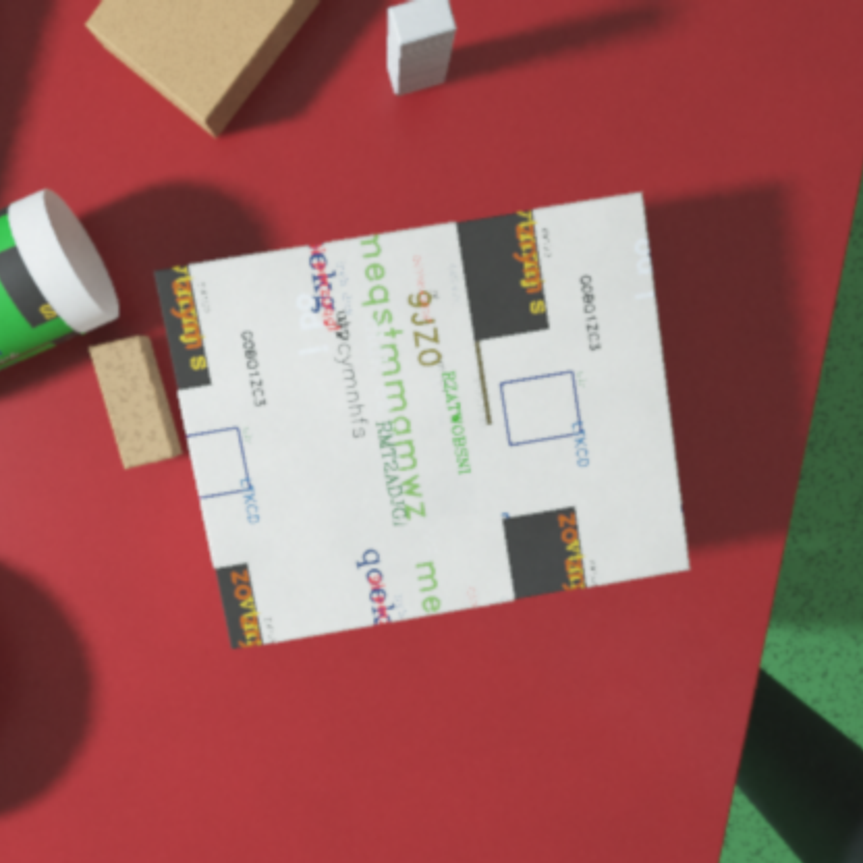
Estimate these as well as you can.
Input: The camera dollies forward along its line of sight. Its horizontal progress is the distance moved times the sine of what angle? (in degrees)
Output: 5
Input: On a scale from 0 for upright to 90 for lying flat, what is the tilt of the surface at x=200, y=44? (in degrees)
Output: 90
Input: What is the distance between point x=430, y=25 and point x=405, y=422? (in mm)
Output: 153
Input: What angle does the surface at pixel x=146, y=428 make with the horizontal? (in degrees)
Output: 0
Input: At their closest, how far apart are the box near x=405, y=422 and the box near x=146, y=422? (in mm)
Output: 15
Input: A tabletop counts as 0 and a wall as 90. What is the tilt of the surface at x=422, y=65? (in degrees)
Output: 90
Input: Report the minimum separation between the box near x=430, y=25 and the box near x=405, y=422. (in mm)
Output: 66
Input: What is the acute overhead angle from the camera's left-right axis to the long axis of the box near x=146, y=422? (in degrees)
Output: 76
